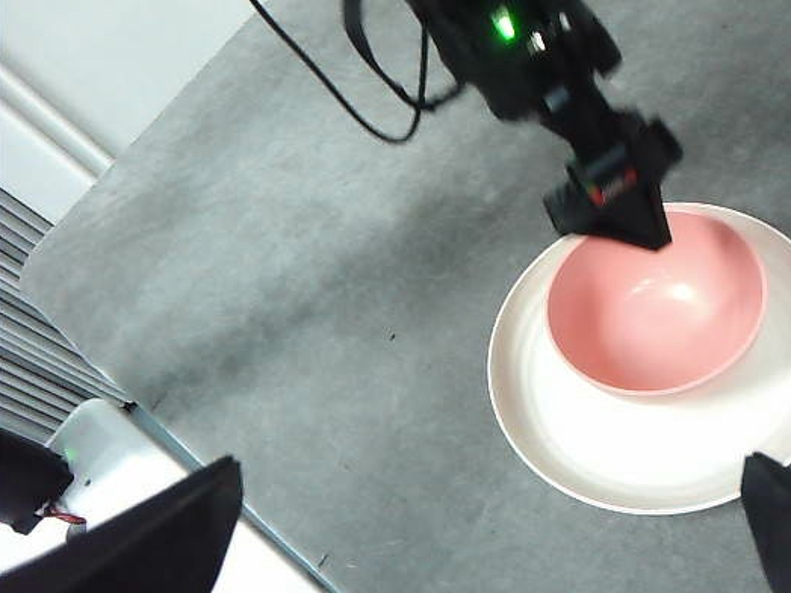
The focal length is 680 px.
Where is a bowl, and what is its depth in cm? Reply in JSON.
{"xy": [649, 322], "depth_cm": 42.5}
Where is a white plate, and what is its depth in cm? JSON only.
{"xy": [666, 454], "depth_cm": 38.4}
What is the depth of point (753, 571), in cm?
34.2
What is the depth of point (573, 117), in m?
0.305
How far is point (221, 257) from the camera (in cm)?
62.4
